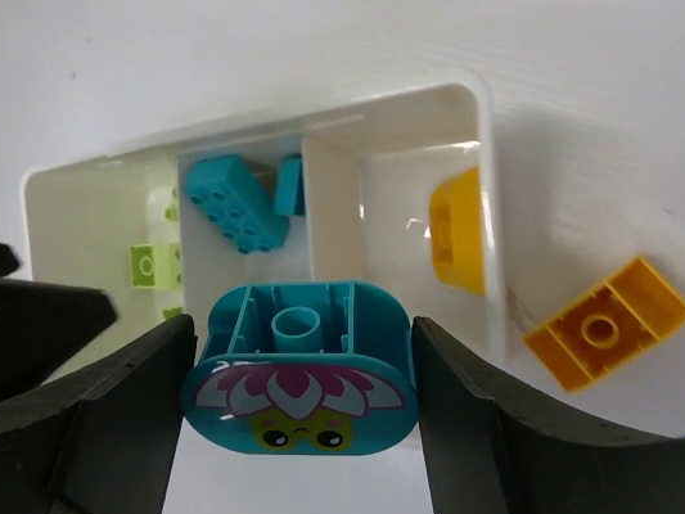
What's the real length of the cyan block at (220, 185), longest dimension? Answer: Roughly 6.8cm.
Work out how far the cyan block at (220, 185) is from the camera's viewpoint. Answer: Roughly 27.2cm.
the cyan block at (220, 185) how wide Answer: Roughly 3.6cm.
